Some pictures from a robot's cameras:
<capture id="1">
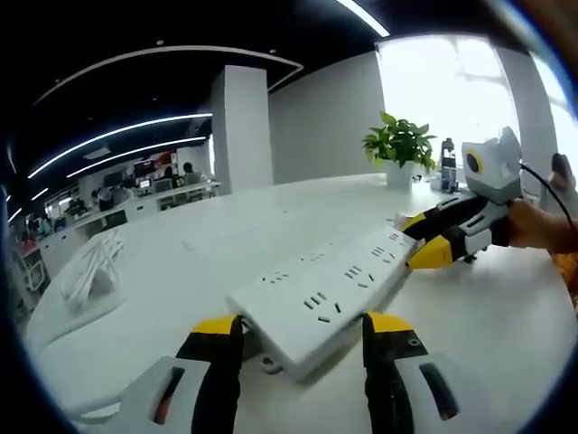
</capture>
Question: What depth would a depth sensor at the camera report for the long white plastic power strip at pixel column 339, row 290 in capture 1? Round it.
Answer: 13 cm.

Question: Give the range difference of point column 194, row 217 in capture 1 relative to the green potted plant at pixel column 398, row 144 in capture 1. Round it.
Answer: -20 cm.

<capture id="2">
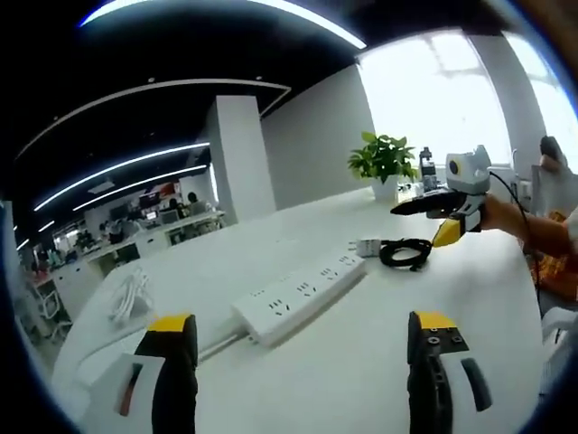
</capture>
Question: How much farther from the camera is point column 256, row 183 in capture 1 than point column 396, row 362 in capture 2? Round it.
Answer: 282 cm.

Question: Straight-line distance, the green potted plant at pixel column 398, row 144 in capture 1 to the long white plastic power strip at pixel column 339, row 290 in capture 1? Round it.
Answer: 82 cm.

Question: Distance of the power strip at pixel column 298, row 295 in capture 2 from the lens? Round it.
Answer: 23 cm.

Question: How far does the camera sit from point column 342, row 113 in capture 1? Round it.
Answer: 232 cm.

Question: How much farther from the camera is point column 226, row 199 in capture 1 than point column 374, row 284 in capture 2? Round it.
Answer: 46 cm.

